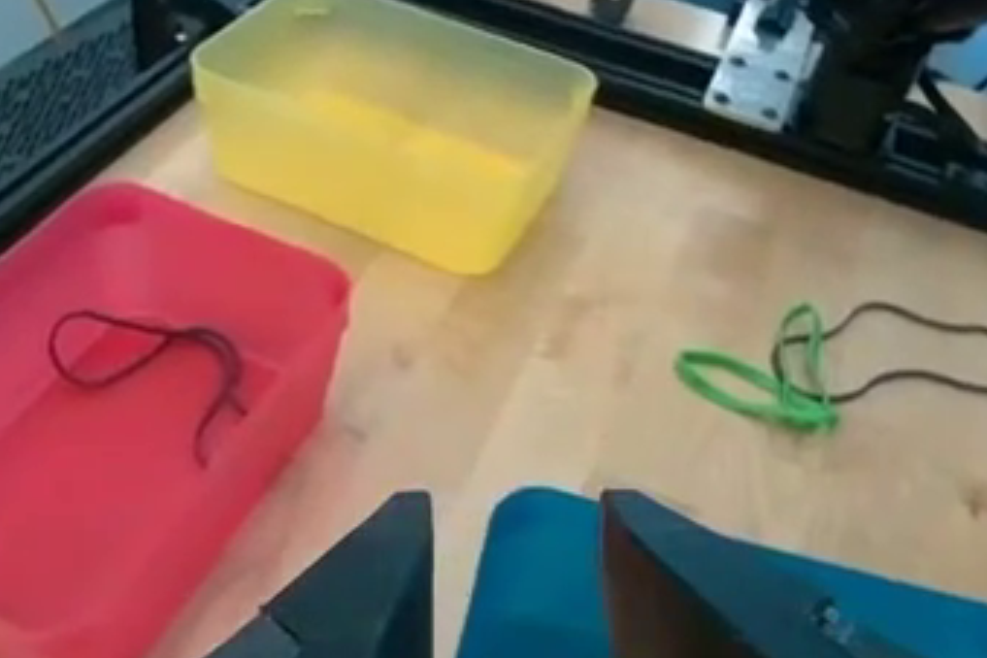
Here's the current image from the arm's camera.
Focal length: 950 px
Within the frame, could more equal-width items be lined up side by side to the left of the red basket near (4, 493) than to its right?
no

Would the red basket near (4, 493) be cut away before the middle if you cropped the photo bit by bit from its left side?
yes

